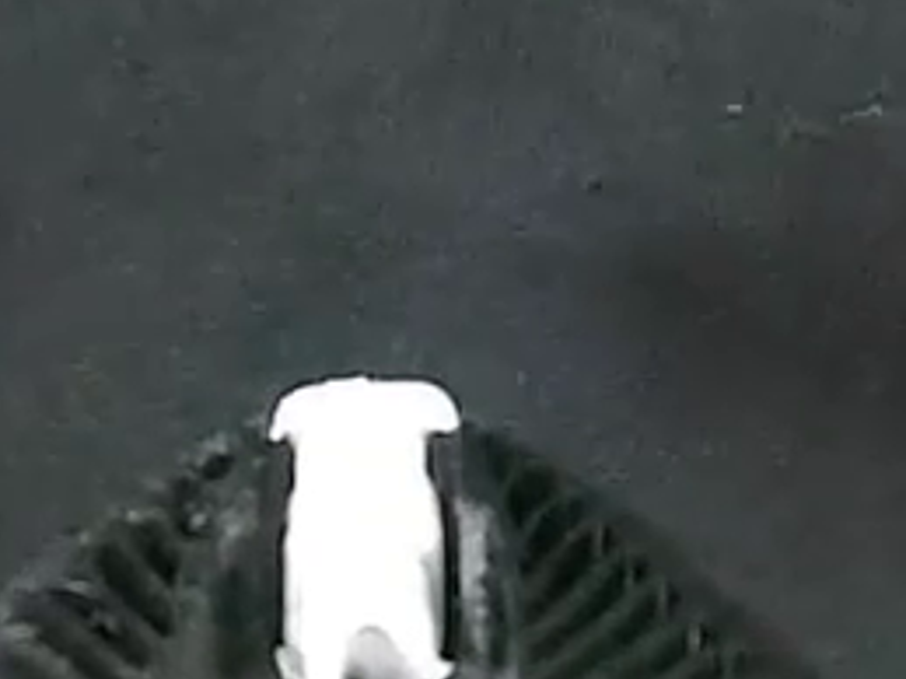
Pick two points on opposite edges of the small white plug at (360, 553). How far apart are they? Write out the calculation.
Real span ≈ 1.2 cm
Edges: (283, 557), (440, 550)
Span in pixels = √((440 − 283)² + (557 − 550)²) = 157 px
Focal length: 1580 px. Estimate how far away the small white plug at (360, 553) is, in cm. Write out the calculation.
Distance = focal length × real span ÷ span in pixels = 1580 × 1.2 ÷ 157 = 12.1 cm
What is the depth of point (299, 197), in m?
0.178
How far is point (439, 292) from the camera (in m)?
0.180
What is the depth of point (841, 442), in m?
0.184
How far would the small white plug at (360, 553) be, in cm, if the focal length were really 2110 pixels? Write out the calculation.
Distance = focal length × real span ÷ span in pixels = 2110 × 1.2 ÷ 157 = 16.1 cm
